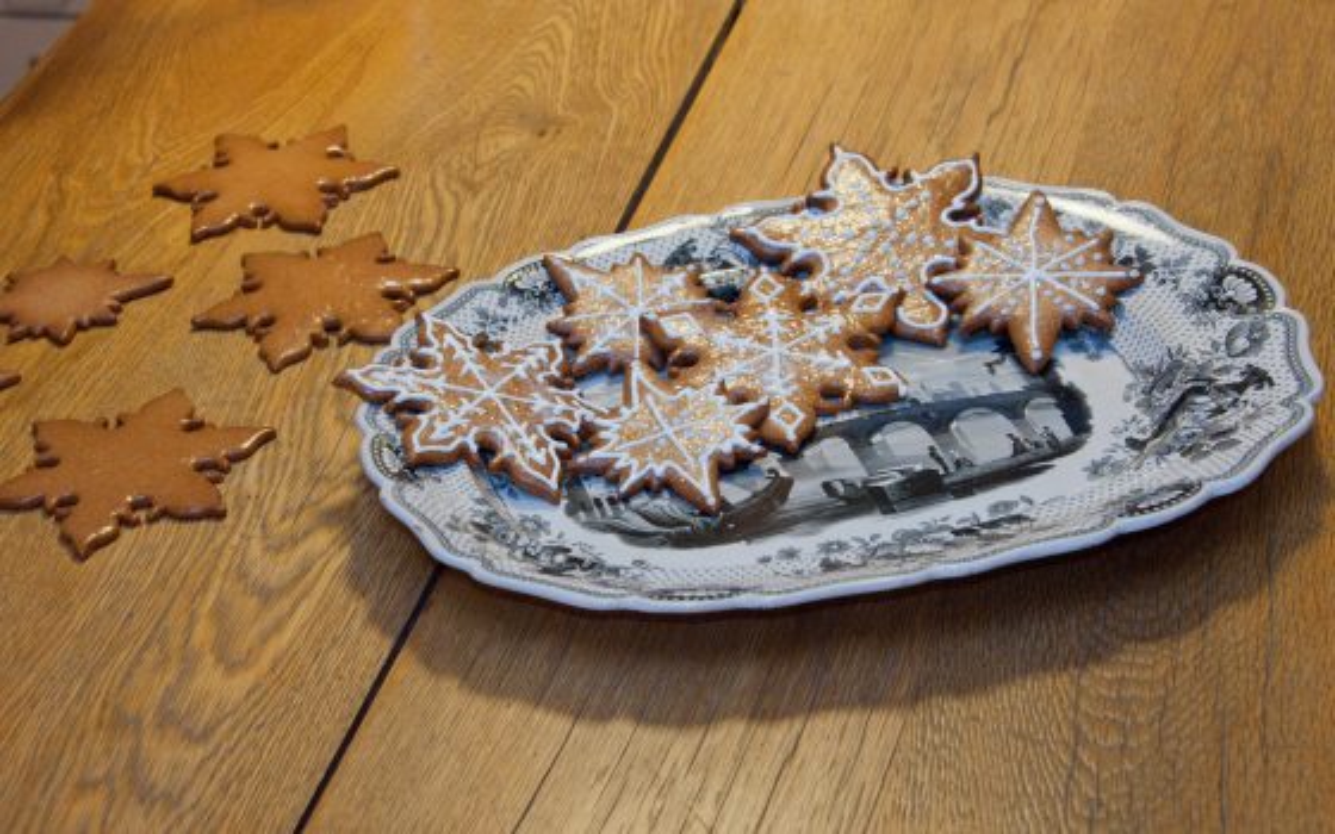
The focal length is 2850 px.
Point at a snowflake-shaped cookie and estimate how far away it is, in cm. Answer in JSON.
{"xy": [480, 406], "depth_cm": 103.3}
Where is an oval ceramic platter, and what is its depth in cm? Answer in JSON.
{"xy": [909, 451], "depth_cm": 102.2}
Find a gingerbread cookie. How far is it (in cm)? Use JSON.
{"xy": [323, 299], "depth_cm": 115.2}
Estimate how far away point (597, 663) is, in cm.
96.8
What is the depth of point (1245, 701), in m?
0.931
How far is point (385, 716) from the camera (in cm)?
95.5
